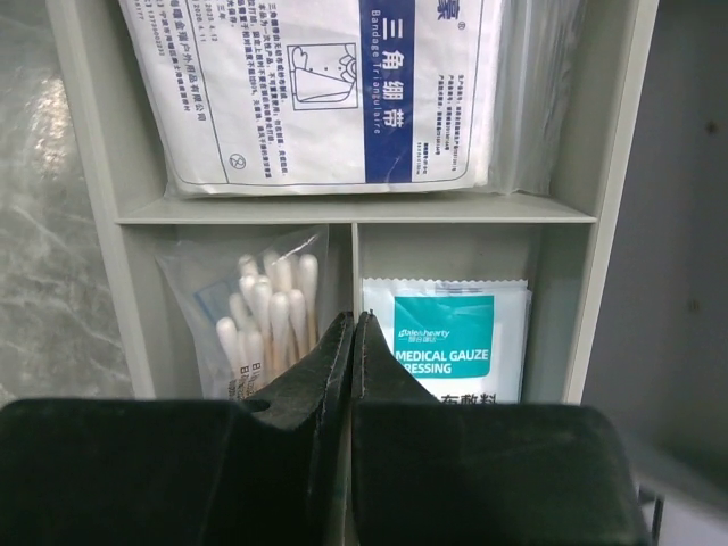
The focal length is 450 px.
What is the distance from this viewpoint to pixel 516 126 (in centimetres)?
12.9

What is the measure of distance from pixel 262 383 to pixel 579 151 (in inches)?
4.62

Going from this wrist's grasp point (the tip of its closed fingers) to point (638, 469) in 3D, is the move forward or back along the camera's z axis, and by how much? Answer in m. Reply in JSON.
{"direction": "forward", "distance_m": 0.069}

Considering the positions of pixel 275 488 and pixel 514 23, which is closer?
pixel 275 488

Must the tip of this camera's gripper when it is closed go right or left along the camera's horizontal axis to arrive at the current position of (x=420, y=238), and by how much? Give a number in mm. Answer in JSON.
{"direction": "right", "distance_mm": 21}

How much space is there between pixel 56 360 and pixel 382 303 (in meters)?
0.244

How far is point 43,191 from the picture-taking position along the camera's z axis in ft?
0.875

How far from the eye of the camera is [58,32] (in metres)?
0.106

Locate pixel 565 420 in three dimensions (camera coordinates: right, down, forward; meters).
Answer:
(0.014, 0.011, 0.033)

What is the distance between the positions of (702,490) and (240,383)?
8.21 inches

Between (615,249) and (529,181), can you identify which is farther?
(615,249)

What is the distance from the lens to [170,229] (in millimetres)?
139

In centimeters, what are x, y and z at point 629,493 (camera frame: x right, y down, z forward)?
(1.8, 1.5, 3.0)

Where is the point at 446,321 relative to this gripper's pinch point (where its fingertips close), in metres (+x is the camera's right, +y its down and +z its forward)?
(0.030, -0.001, 0.001)

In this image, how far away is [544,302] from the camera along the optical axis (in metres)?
0.149

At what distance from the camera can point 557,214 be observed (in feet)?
0.403

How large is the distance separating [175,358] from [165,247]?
0.124 ft

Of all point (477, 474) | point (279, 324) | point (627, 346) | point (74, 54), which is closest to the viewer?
point (477, 474)

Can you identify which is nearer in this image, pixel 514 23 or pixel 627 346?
pixel 514 23

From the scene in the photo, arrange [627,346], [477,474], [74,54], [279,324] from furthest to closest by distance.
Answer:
[627,346], [279,324], [74,54], [477,474]

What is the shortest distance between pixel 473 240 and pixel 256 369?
0.081 metres

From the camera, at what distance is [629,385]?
0.249 metres

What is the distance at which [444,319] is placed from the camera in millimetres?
150

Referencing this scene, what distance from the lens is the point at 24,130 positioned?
0.854 ft

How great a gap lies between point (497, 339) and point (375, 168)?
0.238 feet

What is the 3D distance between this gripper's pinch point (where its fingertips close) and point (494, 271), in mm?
50

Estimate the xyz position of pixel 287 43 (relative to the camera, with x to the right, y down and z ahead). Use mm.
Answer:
(-21, -56, 111)
